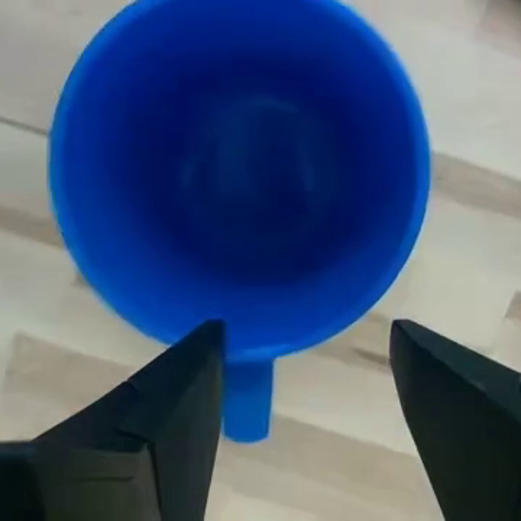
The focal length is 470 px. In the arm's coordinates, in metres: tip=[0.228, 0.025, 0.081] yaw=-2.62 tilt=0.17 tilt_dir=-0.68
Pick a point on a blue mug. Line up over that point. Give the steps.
Blue mug: at (240, 164)
Going straight down, the gripper lands at: (321, 331)
Error right in the image ≈ -0.030 m
Error up in the image ≈ 0.039 m
Image right, in the arm's axes = (cos(yaw), sin(yaw)) = (cos(-2.62), sin(-2.62)) = (-0.867, -0.498)
Image up, in the arm's axes = (-sin(yaw), cos(yaw)) = (0.498, -0.867)
Move = error right · image right + error up · image up = -0.030 · (-0.867, -0.498) + 0.039 · (0.498, -0.867) = (0.045, -0.019) m
Goal = tip + move = (0.228, 0.025) + (0.045, -0.019) = (0.273, 0.006) m
Length of the move = √(0.045² + (-0.019)²) = 0.049 m
Already lined up (within 0.02 m)? 0.049 ≥ 0.02, so no
